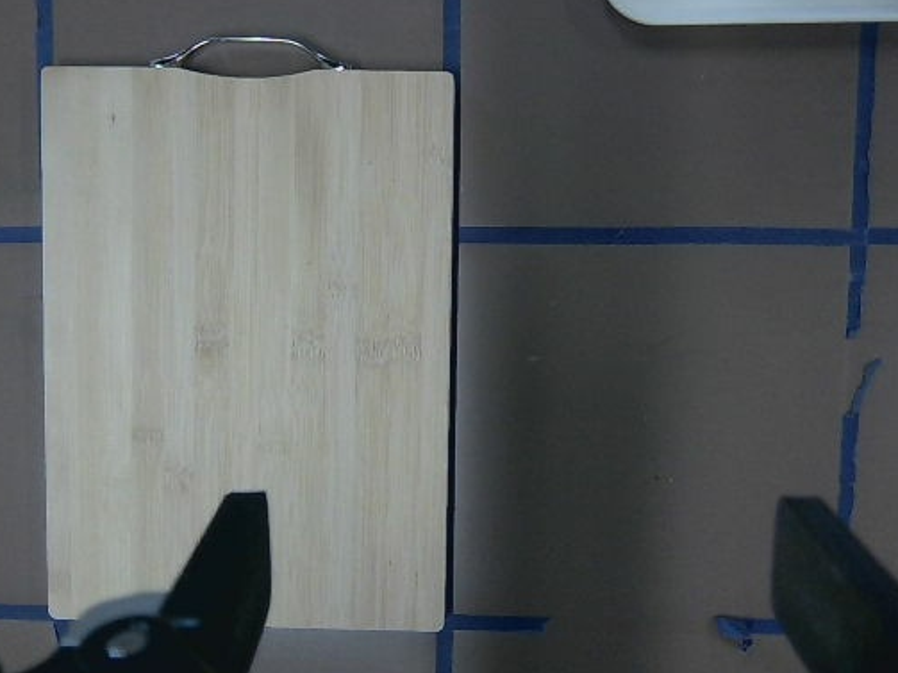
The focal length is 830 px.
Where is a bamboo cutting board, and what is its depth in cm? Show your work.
Location: (247, 232)
Edge pixels: (46, 345), (449, 351)
Apparent span = √((449 - 46)² + (351 - 345)²) = 403 px
Physical span ≈ 24.2 cm
Depth = focal length · physical span / apparent span = 830 · 24.2 / 403 = 49.8 cm
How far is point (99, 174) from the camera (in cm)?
48.9
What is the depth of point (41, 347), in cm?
50.4
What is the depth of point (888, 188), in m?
0.48
